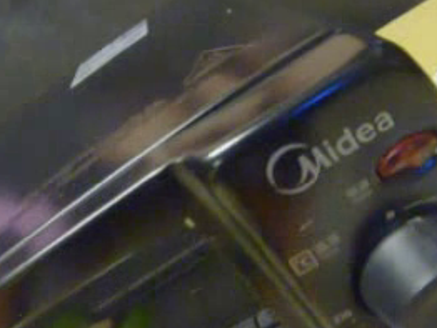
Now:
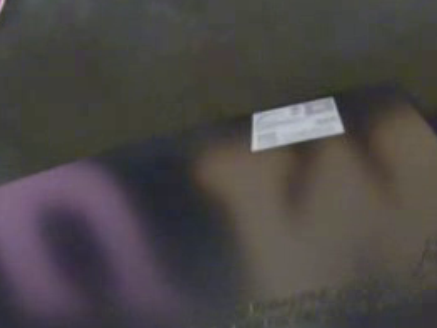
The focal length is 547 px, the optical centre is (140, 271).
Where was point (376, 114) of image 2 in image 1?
[183, 5]
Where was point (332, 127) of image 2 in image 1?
[139, 35]
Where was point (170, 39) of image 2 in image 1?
[36, 55]
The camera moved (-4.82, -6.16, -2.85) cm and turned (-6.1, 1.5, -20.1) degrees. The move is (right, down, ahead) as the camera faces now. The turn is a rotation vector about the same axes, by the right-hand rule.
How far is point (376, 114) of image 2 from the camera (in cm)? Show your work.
Match in image 1: (183, 5)
Lens distortion: too large to triangulate
Depth by eye ≈ 23.8 cm
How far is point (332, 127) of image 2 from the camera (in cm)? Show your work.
Match in image 1: (139, 35)
Lens distortion: too large to triangulate
Depth by eye ≈ 24.1 cm
